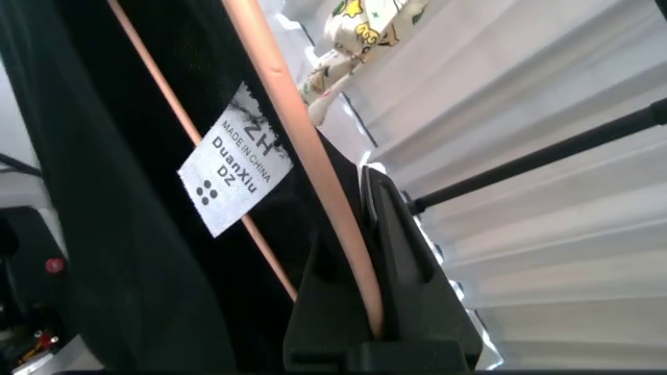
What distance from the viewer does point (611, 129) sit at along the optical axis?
1.207 feet

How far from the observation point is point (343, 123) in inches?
57.18

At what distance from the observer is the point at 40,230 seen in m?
0.675

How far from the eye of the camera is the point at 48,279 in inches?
26.06

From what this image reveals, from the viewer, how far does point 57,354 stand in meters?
0.635

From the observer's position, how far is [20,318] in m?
0.643

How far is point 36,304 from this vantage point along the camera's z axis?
652 millimetres

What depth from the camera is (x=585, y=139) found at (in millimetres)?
389

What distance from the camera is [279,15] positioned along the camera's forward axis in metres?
1.482
